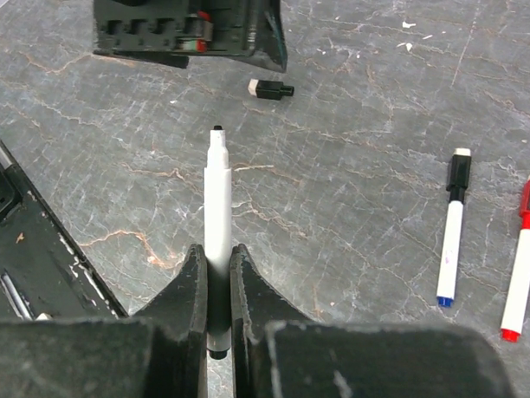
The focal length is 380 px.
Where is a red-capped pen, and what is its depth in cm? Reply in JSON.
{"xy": [524, 260], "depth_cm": 23.2}
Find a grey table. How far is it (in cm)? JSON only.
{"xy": [345, 113], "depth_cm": 31.5}
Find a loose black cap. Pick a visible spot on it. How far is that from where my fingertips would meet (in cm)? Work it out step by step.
Where the fingertips would meet: pixel (221, 251), depth ~ 15.0 cm
Loose black cap: pixel (269, 88), depth ~ 33.4 cm
Forward = object depth - fingertip depth = 33.4 - 15.0 = 18.4 cm
Right of the fingertips ~ 4.1 cm
Down from the fingertips ~ -12.5 cm
Distance = sqrt(forward**2 + right**2 + down**2) = sqrt(18.4**2 + 4.1**2 + (-12.5)**2) = 22.6 cm
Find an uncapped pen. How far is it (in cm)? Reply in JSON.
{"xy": [216, 195], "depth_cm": 12.2}
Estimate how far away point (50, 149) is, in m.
0.397
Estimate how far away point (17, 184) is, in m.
0.390
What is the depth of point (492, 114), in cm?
28.0
